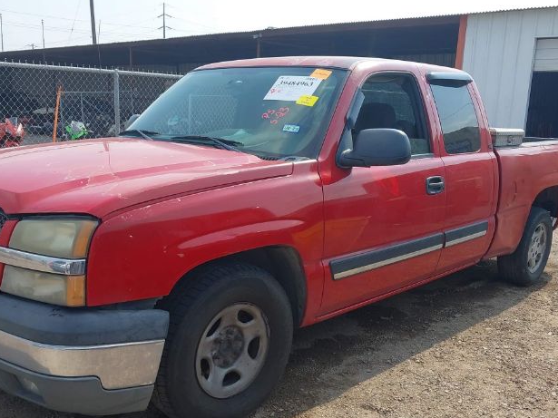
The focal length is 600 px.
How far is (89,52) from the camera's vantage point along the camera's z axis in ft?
91.9

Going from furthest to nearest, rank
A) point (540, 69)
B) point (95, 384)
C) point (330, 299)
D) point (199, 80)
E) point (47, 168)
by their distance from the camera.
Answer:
point (540, 69) > point (199, 80) > point (330, 299) > point (47, 168) > point (95, 384)

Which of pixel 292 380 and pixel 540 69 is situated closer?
pixel 292 380

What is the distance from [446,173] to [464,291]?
5.66 feet

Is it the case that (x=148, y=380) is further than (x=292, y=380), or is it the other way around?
(x=292, y=380)

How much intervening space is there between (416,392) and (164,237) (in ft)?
6.13

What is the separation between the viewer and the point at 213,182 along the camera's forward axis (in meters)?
2.73

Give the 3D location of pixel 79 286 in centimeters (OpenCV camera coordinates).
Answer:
(-79, 30, 229)

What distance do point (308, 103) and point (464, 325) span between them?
7.27 feet

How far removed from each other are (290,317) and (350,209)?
27.6 inches

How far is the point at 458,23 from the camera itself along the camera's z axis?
561 inches

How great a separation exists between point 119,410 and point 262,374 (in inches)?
33.1

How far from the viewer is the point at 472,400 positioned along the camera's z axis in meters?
3.40

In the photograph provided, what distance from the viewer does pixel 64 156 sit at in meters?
3.07

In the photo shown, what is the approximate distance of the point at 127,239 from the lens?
92.9 inches

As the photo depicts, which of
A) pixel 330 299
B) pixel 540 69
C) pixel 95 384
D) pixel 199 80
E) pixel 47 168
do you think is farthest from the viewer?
pixel 540 69

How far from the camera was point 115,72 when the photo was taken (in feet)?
24.7

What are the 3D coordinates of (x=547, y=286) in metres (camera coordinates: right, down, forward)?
(2.53, 0.73, 5.74)

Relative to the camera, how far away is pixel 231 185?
2.80 metres

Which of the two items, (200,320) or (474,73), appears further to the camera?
(474,73)

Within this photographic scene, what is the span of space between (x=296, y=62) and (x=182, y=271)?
1.88 metres

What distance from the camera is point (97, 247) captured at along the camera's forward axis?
2.30 m

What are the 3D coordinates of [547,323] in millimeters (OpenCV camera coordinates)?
(2079, 889, 4703)
